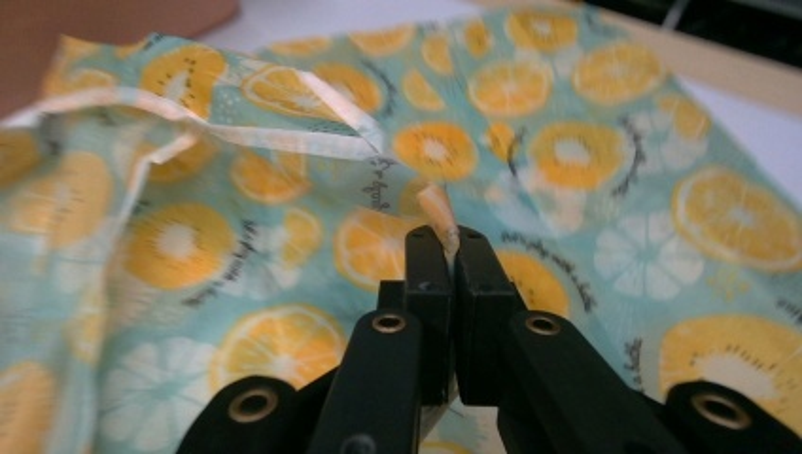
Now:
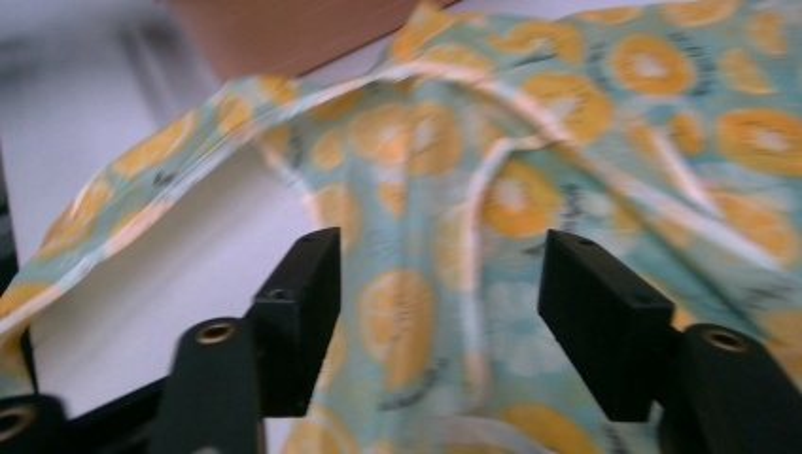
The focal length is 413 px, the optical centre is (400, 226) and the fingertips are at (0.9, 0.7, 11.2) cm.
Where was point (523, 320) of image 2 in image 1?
[166, 383]
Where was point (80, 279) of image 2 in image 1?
out of view
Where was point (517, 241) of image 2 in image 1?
[175, 292]
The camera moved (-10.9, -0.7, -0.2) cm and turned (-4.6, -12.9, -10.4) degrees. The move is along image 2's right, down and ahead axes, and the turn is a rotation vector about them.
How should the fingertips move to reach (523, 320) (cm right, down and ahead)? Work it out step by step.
In image 1: (166, 383)
Lens distortion: small
Without the rotation = (166, 383) rotated by (4.6, 12.9, 10.4) degrees = (262, 302)
Shift in x = 262 - 523 = -261 px
Pixels from centre = 262 - 400 = -138 px
Depth = (focal length × move right - pixels from centre × move ahead) / shift = (413 × (-10.9) - (-138) × (-0.2)) / (-261) = (-4501.7 - 27.6) / (-261) = -4529.3 / (-261) = 17.4 cm
Right of the camera = (x - centre x) × depth / focal length = (523 - 400) × 17.4 / 413 = 5.2 cm
Down from the camera = (y - centre y) × depth / focal length = (320 - 226) × 17.4 / 413 = 4.0 cm
Offset = (right, down, depth) - fingertips = (5.2, 4.0, 17.4) - (0.9, 0.7, 11.2) = (4.3, 3.3, 6.2) cm
Would closing now pinch that exact spot? no
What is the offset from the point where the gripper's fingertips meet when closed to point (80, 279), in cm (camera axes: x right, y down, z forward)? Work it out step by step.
In image 1: out of view, so can't triangulate
Depth ≈ 19.5 cm
Right of the camera ≈ -15.3 cm
Down from the camera ≈ 2.5 cm
Offset = (right, down, depth) - fingertips = (-15.3, 2.5, 19.5) - (0.9, 0.7, 11.2) = (-16.2, 1.8, 8.3) cm
Would closing now pinch that exact spot? no
